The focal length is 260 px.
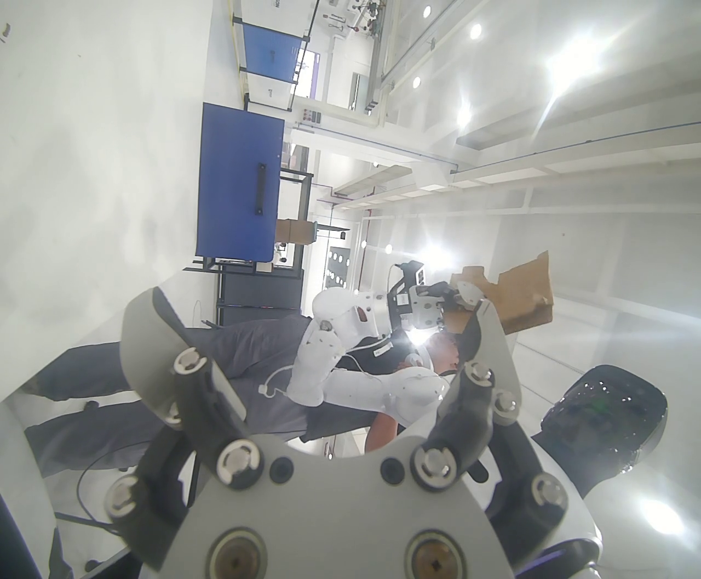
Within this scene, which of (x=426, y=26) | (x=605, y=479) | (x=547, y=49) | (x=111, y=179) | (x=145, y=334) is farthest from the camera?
(x=426, y=26)

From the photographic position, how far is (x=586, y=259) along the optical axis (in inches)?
154.47

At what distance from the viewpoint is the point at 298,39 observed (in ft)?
12.03

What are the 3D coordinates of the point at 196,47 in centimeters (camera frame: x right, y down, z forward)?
(-27.2, -45.4, 46.0)

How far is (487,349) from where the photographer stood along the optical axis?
0.305 ft

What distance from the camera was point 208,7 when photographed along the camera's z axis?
488 mm

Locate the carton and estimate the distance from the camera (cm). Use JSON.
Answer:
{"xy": [526, 299], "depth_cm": 35.4}

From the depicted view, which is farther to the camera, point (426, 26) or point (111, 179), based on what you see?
point (426, 26)

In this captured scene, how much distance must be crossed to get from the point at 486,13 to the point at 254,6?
3.68 m

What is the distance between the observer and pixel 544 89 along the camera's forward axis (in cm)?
376.2

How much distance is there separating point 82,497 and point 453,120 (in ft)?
22.62

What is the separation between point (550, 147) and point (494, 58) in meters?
1.76

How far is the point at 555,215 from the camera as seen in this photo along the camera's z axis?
4.28 meters

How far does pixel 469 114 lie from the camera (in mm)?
4837

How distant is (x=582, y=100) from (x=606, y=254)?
7.627ft

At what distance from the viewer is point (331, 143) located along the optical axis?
558.1cm

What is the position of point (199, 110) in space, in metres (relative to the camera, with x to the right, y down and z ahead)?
(-0.301, -0.382, 0.540)

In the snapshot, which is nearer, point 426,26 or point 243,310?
point 243,310
